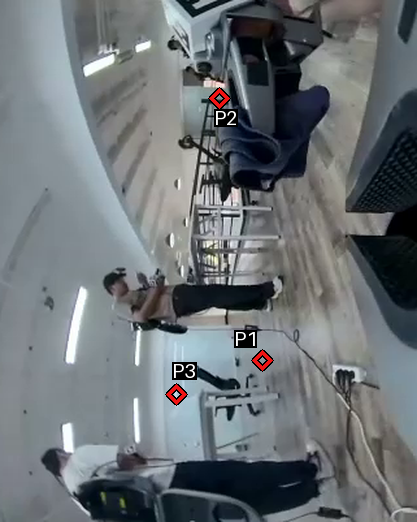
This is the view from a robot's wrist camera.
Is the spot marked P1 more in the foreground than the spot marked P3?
yes
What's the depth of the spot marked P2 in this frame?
387 cm.
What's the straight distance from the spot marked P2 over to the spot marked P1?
That's roughly 547 cm.
